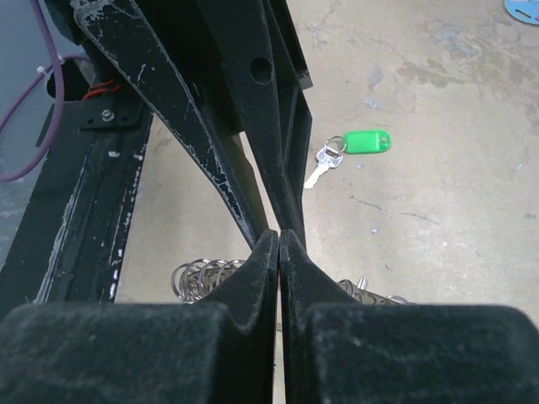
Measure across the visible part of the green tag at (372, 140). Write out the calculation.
True span ≈ 4.6 cm
Edges: (343, 142), (389, 140)
Apparent span = √((389 − 343)² + (142 − 140)²) = 46 px
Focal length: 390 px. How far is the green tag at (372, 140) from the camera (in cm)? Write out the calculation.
Distance = focal length × true span ÷ apparent span = 390 × 4.6 ÷ 46 = 39.0 cm
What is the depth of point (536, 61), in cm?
42.9
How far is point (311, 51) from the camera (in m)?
0.472
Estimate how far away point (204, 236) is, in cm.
35.6
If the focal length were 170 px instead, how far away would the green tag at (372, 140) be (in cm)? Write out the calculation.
Distance = focal length × true span ÷ apparent span = 170 × 4.6 ÷ 46 = 17.0 cm
